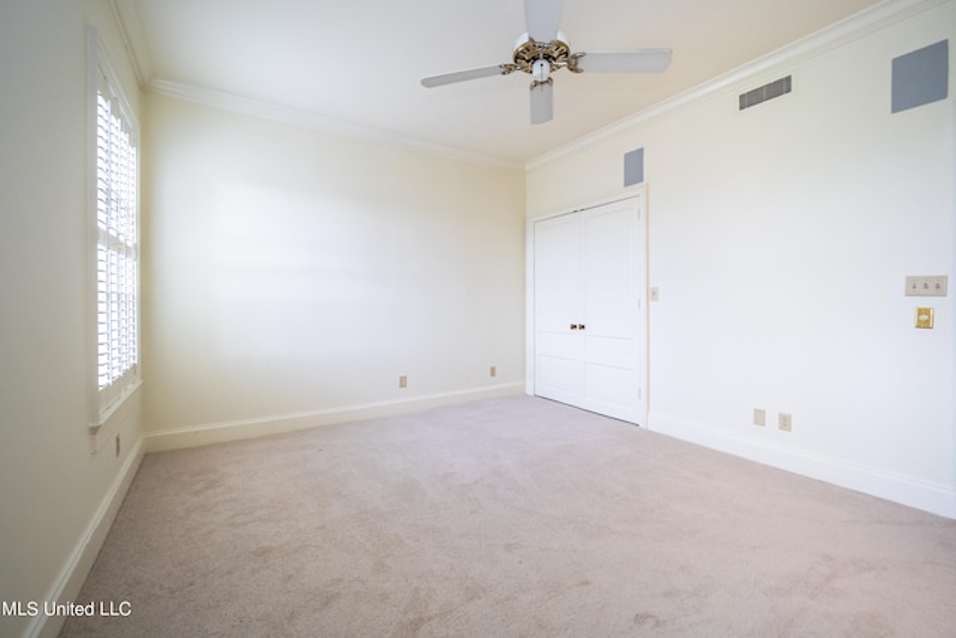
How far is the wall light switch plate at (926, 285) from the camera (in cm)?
237.2
